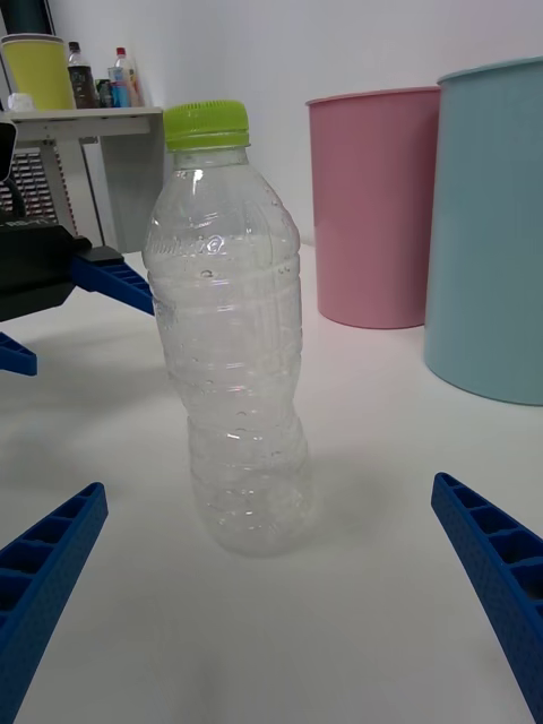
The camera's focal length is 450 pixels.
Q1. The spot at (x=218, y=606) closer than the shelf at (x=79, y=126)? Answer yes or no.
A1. Yes

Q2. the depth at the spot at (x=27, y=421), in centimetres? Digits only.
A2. 35.8

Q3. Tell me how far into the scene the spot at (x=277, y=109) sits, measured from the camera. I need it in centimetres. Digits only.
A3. 86.0

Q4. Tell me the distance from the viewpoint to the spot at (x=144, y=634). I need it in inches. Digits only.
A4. 7.6

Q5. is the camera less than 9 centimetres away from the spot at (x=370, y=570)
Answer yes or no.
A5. No

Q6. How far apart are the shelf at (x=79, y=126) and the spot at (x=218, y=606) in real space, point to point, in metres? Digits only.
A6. 1.579

